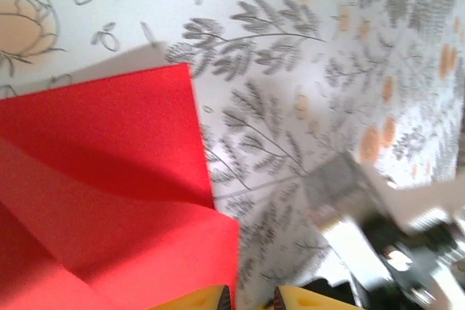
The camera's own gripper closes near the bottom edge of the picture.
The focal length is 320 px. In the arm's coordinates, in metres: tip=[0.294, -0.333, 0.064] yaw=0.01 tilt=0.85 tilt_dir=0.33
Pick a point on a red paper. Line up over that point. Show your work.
Red paper: at (106, 230)
Going straight down, the gripper lands at: (166, 256)
Gap right in the image ~ -0.021 m
Gap up in the image ~ 0.016 m
Image right, in the arm's axes = (cos(yaw), sin(yaw)) = (cos(0.01), sin(0.01)) = (1.000, 0.010)
Image up, in the arm's axes = (-sin(yaw), cos(yaw)) = (-0.010, 1.000)
Move = gap right * image right + gap up * image up = -0.021 * (1.000, 0.010) + 0.016 * (-0.010, 1.000) = (-0.021, 0.016) m
Target = tip + move = (0.294, -0.333) + (-0.021, 0.016) = (0.273, -0.317) m
Distance to move = sqrt((-0.021)**2 + 0.016**2) = 0.026 m
Lined up already (within 0.02 m)? 0.026 >= 0.02, so no
